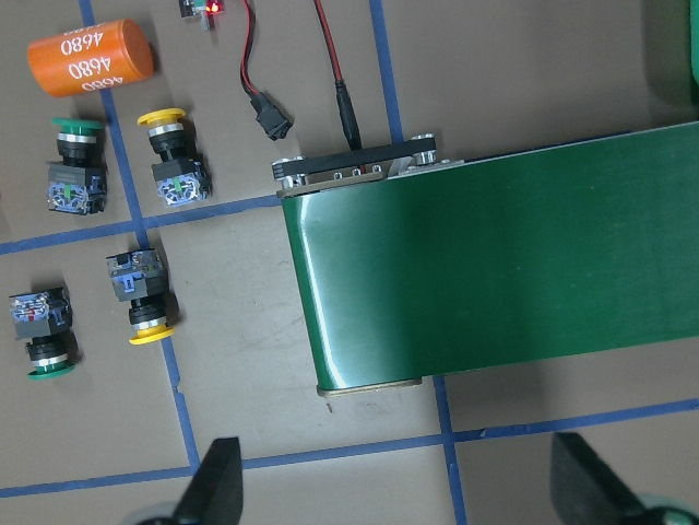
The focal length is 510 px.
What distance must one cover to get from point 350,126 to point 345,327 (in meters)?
0.166

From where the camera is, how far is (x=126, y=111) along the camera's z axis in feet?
1.446

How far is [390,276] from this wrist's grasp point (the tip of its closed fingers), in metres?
0.217

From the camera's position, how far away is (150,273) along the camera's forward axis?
434 millimetres

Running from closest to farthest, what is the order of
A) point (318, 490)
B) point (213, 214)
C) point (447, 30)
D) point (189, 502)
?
point (189, 502) < point (447, 30) < point (213, 214) < point (318, 490)

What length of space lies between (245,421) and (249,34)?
34.2 centimetres

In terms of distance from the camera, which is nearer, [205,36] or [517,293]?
[517,293]

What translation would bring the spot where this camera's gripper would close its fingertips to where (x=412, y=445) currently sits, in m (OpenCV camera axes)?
(0.042, 0.109, 0.305)

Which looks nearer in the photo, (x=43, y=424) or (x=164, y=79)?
(x=164, y=79)

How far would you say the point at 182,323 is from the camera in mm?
465

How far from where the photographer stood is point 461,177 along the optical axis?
35.7 cm

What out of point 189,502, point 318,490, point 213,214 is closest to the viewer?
point 189,502

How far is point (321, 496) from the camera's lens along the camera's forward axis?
0.480m

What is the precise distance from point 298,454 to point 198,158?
0.937 feet

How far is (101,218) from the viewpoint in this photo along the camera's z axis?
0.457 metres

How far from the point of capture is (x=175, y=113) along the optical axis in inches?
16.24

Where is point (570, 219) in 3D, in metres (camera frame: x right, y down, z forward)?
(0.154, -0.032, 0.357)

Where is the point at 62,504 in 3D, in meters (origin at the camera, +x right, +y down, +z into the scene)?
(-0.288, 0.239, 0.502)

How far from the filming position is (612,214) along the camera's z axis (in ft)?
1.165

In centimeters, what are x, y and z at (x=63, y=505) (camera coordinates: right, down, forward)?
(-28.7, 24.0, 50.2)

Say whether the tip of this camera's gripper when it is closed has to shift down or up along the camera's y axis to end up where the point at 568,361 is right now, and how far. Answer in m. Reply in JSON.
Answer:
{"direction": "down", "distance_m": 0.028}

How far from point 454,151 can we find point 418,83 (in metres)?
0.063

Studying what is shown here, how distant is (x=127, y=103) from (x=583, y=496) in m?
0.449

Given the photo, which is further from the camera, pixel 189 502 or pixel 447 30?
pixel 447 30

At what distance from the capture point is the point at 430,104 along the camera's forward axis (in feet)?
1.374

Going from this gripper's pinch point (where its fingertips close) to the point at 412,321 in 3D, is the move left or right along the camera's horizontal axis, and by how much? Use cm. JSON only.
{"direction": "right", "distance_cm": 3.2}

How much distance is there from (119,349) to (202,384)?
0.085m
